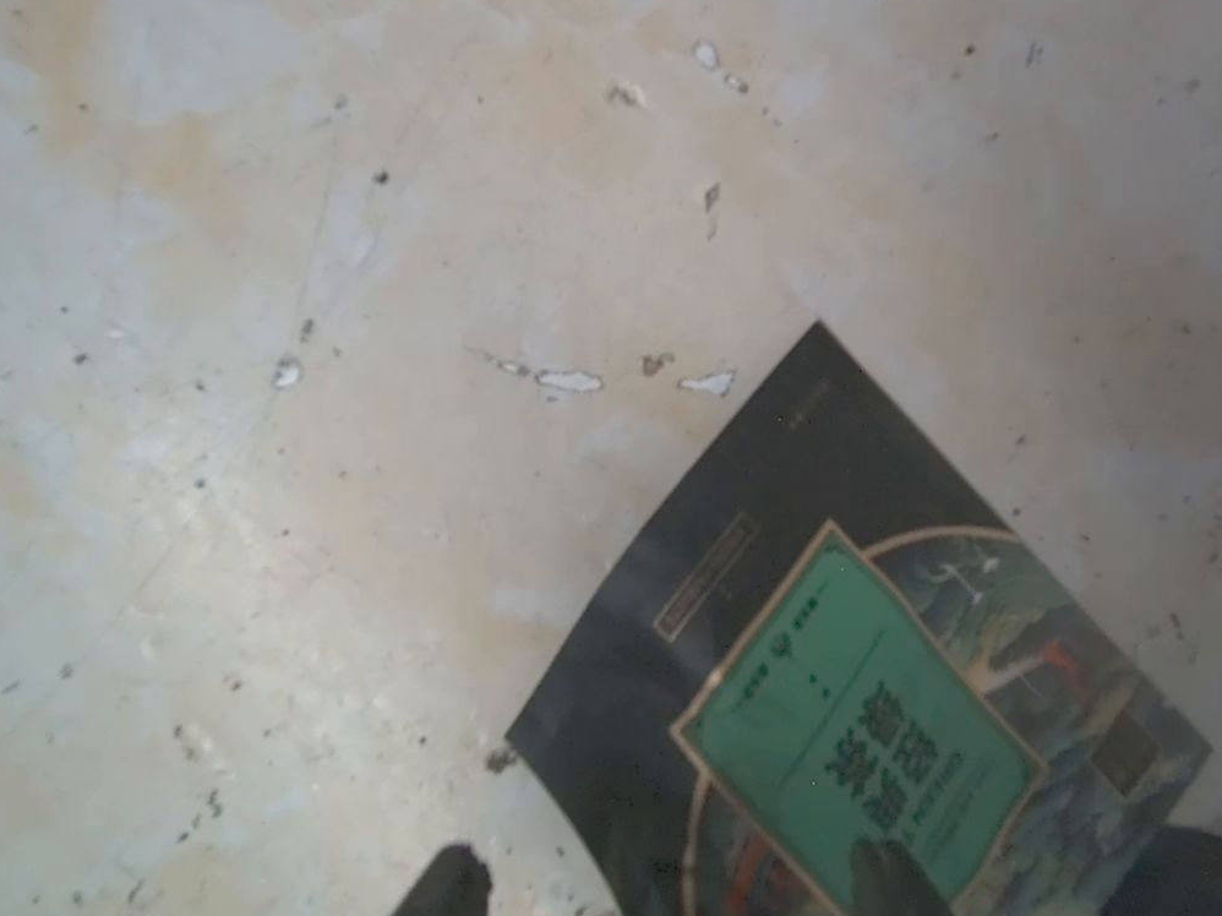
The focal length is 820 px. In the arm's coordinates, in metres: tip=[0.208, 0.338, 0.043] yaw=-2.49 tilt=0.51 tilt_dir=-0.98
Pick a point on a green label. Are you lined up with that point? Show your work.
Green label: pixel (843, 730)
Where the gripper would land: (675, 779)
Error right in the picture ~ 0.024 m
Error up in the picture ~ 0.007 m
Picture right, in the arm's axes = (cos(yaw), sin(yaw)) = (cos(-2.49), sin(-2.49)) = (-0.795, -0.606)
Picture up, in the arm's axes = (-sin(yaw), cos(yaw)) = (0.606, -0.795)
Move = error right * picture right + error up * picture up = 0.024 * (-0.795, -0.606) + 0.007 * (0.606, -0.795) = (-0.015, -0.020) m
New position = tip + move = (0.208, 0.338) + (-0.015, -0.020) = (0.193, 0.318) m
Length of the move = sqrt((-0.015)**2 + (-0.020)**2) = 0.025 m
Lined up (within 0.02 m)? 0.025 >= 0.02, so no
